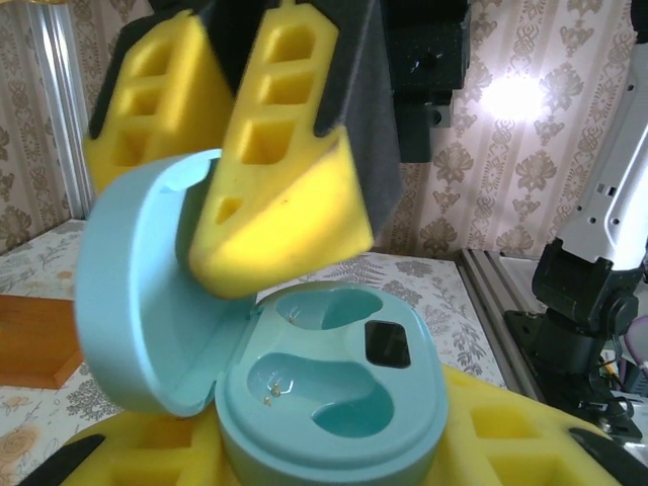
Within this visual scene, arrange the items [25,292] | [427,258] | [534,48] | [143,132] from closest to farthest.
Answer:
[143,132]
[25,292]
[534,48]
[427,258]

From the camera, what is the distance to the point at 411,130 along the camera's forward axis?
127 millimetres

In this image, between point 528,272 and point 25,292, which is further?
point 528,272

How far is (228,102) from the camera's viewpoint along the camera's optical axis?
10.4 centimetres

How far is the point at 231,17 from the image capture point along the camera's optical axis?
0.339 ft

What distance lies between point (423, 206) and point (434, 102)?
60.8 centimetres

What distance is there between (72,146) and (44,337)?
44.0 centimetres

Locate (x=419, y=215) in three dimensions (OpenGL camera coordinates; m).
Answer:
(0.168, 0.052, -0.721)

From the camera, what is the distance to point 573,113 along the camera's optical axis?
2.064ft

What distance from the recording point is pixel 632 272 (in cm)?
36.4

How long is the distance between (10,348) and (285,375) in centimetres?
45.7

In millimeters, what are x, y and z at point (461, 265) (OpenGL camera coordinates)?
(247, -41, -728)

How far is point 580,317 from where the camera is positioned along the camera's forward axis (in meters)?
0.38

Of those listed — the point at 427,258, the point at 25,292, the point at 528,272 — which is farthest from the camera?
the point at 427,258

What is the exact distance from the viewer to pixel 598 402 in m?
0.40

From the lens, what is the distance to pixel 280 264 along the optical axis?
0.08m

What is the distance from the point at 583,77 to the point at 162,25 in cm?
70.3

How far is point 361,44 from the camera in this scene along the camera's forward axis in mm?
75

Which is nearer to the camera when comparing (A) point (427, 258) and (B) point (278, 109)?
(B) point (278, 109)

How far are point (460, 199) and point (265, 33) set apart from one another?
668mm

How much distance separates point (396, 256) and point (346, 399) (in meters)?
0.63

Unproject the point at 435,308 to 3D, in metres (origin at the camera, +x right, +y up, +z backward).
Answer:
(0.151, -0.090, -0.550)
